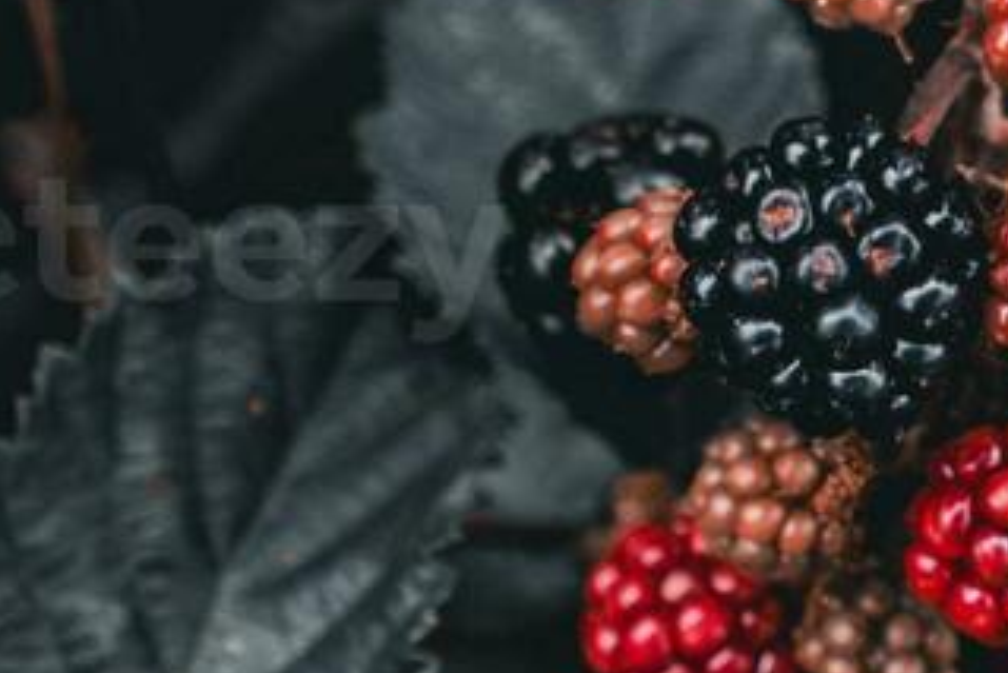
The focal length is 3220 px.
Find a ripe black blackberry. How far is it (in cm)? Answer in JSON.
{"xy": [835, 276], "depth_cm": 20.0}
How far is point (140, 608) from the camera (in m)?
0.25
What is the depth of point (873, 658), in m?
0.23
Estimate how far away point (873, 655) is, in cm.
22.7
